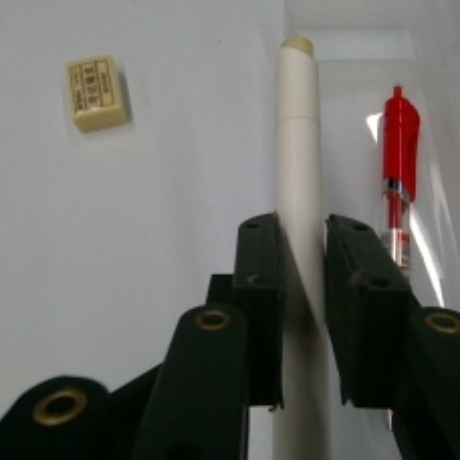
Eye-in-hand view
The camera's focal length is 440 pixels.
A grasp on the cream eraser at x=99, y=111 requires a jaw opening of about 2.2 cm.
